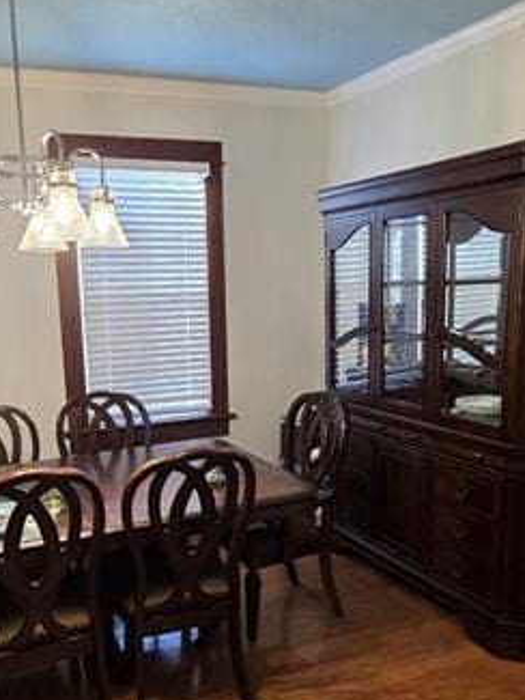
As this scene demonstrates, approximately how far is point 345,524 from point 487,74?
2259 mm

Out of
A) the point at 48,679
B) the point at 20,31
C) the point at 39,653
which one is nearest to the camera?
the point at 39,653

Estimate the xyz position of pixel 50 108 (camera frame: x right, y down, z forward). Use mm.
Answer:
(-1138, -1230, 3731)

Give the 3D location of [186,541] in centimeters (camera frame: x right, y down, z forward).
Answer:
(-27, 68, 230)

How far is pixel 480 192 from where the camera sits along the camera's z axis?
2.84 m

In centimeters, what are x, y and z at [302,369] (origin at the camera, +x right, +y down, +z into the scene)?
(23, 17, 454)

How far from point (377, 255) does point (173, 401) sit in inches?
59.1

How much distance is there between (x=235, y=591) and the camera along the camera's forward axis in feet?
7.60

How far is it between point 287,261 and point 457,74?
1.37 m

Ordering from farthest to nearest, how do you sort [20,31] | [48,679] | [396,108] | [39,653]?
1. [396,108]
2. [20,31]
3. [48,679]
4. [39,653]

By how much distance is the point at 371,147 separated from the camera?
4207 mm

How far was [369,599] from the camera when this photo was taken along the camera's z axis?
10.5 feet

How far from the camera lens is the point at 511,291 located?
2.72 metres

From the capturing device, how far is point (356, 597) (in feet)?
10.5

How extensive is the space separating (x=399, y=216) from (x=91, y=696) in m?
2.42

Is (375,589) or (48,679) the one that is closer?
(48,679)

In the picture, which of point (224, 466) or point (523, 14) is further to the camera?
point (523, 14)

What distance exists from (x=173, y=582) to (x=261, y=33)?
243 centimetres

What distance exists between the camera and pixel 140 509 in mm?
2331

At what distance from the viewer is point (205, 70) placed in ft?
12.6

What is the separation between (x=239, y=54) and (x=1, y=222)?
4.81ft

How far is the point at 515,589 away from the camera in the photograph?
106 inches

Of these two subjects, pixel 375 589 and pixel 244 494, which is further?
pixel 375 589
